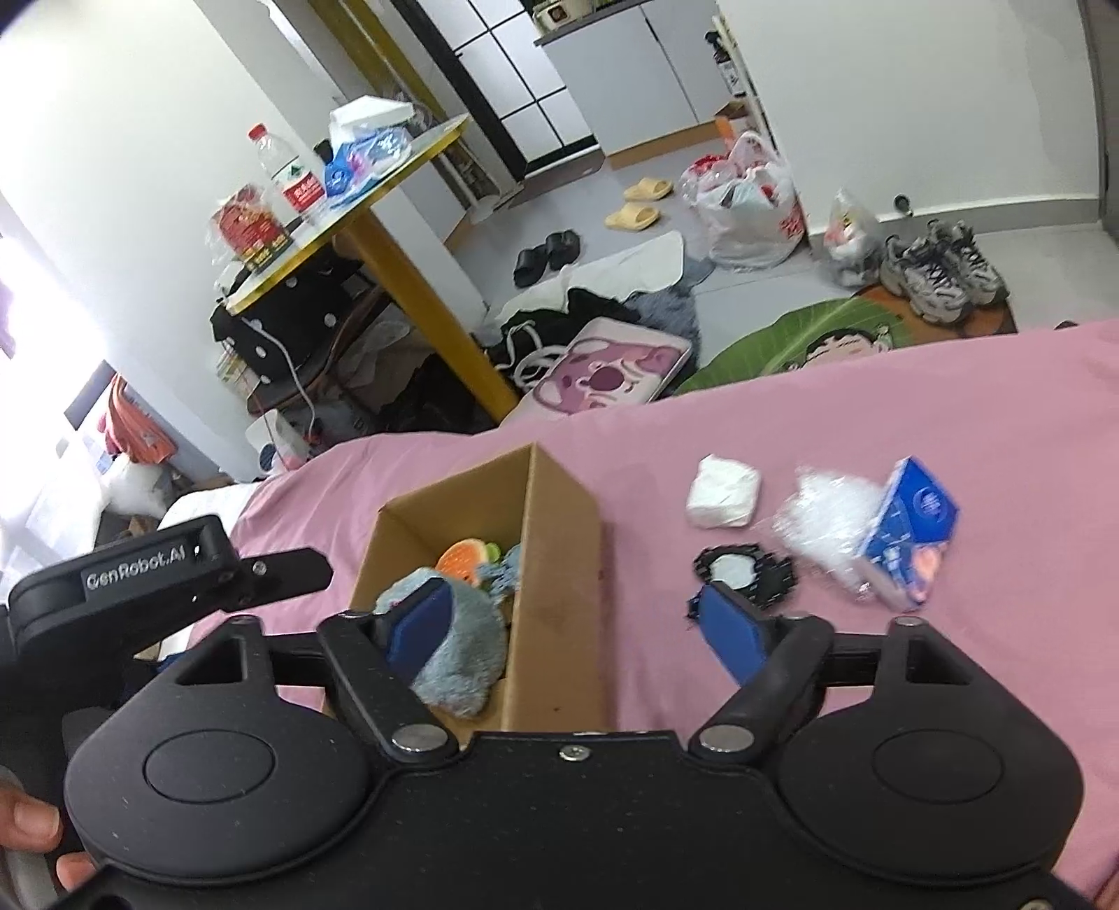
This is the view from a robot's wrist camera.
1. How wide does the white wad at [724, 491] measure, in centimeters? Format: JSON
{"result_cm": 4.6}
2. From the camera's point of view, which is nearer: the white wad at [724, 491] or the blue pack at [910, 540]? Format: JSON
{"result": "blue pack"}
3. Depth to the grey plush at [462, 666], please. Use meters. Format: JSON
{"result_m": 0.308}
